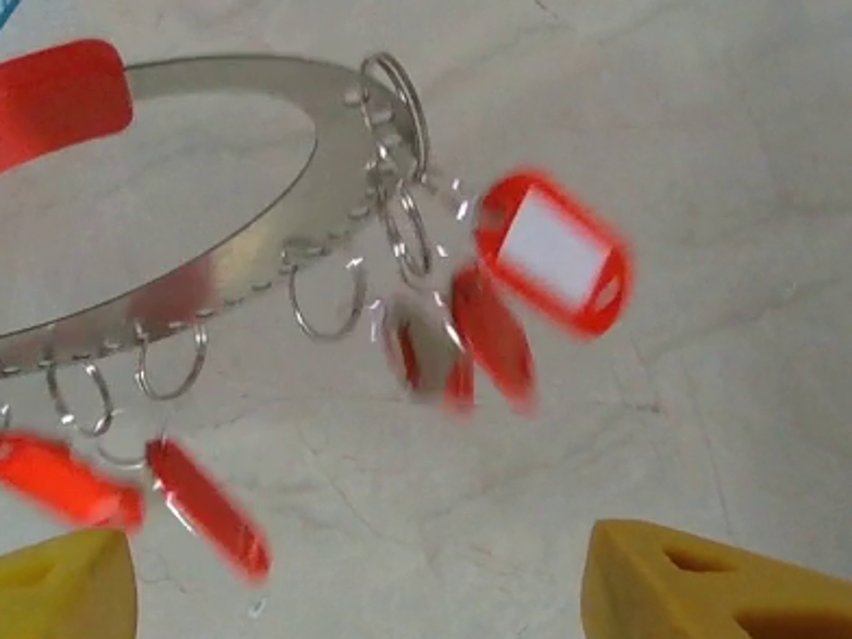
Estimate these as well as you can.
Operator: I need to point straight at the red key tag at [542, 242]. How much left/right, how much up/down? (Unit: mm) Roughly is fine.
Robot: 35 millimeters to the right; 4 millimeters up
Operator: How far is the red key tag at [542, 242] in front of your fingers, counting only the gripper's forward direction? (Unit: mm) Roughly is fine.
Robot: 75 millimeters
